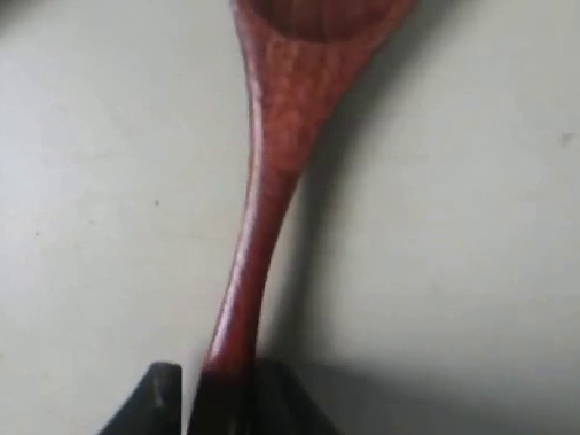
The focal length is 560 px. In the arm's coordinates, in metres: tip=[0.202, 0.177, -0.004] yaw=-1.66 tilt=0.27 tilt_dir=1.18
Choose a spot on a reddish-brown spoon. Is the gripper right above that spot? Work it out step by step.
Reddish-brown spoon: pixel (307, 48)
Spot straight below the gripper: (220, 402)
Error right in the picture ≈ 0.015 m
Error up in the picture ≈ 0.071 m
Picture right, in the arm's axes = (cos(yaw), sin(yaw)) = (cos(-1.66), sin(-1.66)) = (-0.089, -0.996)
Picture up, in the arm's axes = (-sin(yaw), cos(yaw)) = (0.996, -0.089)
Move = error right * picture right + error up * picture up = 0.015 * (-0.089, -0.996) + 0.071 * (0.996, -0.089) = (0.069, -0.021) m
New position = tip + move = (0.202, 0.177) + (0.069, -0.021) = (0.271, 0.156) m
Distance to move = sqrt(0.069^2 + (-0.021)^2) = 0.072 m
Lined up (within 0.02 m)? 0.072 >= 0.02, so no
